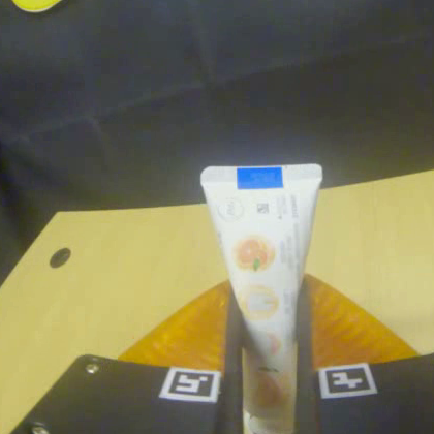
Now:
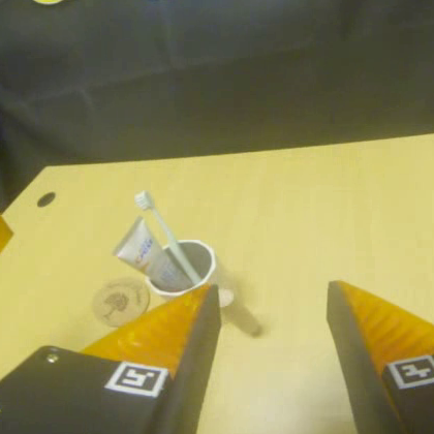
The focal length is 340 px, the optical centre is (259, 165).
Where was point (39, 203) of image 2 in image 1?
[52, 262]
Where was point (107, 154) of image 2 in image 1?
[133, 194]
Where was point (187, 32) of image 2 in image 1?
[231, 28]
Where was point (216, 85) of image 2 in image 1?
[278, 98]
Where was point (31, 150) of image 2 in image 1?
[42, 192]
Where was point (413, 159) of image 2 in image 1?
out of view
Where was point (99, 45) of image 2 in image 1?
[108, 57]
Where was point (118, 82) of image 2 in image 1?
[138, 103]
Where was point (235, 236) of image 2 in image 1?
hidden
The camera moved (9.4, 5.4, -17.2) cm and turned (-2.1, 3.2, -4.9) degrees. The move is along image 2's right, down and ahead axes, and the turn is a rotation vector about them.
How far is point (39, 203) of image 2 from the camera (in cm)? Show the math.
Same point in image 1: (52, 262)
Lens distortion: too large to triangulate
Depth by eye ~ 60.6 cm
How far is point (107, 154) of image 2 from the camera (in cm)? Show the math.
Same point in image 1: (133, 194)
Lens distortion: too large to triangulate
Depth by eye ~ 85.6 cm
